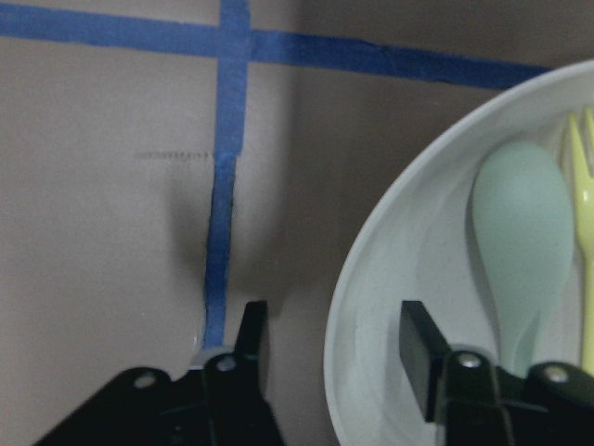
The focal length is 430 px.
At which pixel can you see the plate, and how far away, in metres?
[390,279], 0.165 metres

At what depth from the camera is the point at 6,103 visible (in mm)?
148

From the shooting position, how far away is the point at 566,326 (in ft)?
0.579

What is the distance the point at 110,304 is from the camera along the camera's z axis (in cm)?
17.3

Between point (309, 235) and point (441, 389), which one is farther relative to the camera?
point (309, 235)

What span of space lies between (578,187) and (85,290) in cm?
18.6

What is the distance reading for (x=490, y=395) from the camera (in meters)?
0.094

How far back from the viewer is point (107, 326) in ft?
0.576

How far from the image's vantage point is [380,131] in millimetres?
163

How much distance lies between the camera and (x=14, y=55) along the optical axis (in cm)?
14.4

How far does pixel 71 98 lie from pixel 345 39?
0.097m

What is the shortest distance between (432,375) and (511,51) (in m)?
0.120

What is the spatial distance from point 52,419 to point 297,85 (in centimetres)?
17.3

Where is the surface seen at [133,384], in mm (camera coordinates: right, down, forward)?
(-40, 38, 100)

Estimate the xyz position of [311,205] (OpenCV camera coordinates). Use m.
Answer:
(0.003, -0.006, 0.169)

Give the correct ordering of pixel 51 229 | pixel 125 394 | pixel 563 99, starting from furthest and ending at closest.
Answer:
pixel 51 229 → pixel 563 99 → pixel 125 394

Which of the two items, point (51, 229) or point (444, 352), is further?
point (51, 229)

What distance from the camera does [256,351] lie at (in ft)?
0.391
